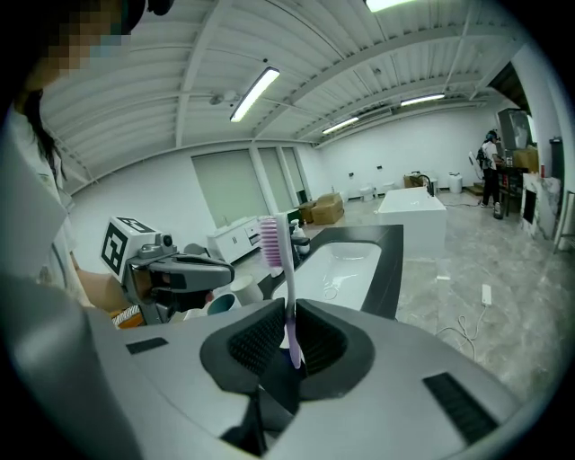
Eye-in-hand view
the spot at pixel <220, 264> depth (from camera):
16.9 cm
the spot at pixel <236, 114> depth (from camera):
175.1 cm
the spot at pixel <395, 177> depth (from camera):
383.6 cm
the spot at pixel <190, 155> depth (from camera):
236.3 cm
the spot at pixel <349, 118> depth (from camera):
313.7 cm
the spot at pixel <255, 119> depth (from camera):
263.0 cm
